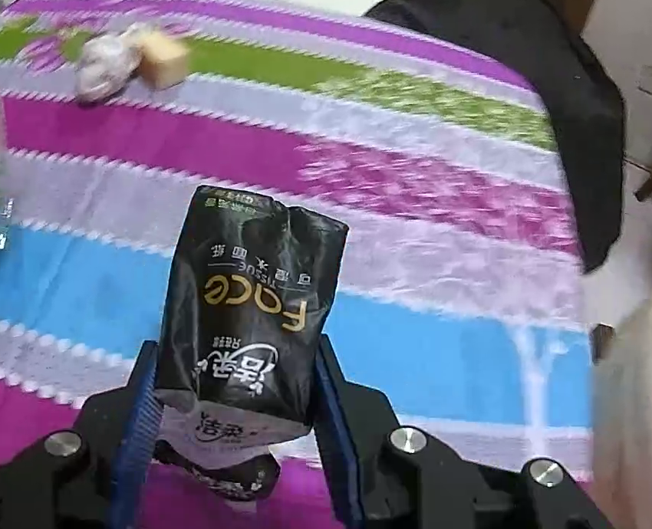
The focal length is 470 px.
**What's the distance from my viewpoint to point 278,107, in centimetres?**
approximately 32 centimetres

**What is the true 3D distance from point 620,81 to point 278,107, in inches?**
approximately 57 inches

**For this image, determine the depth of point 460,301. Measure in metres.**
approximately 0.25 metres

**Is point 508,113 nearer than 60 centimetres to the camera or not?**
yes

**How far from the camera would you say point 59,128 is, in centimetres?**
approximately 27 centimetres

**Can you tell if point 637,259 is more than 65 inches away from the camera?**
no

